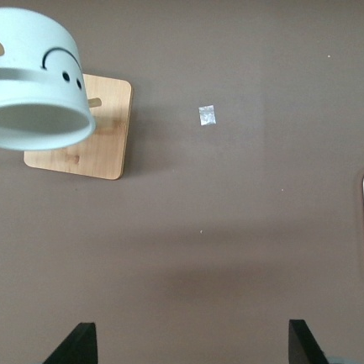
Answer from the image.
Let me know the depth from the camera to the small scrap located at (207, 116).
About 0.532 m.
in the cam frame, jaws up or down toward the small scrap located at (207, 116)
Up.
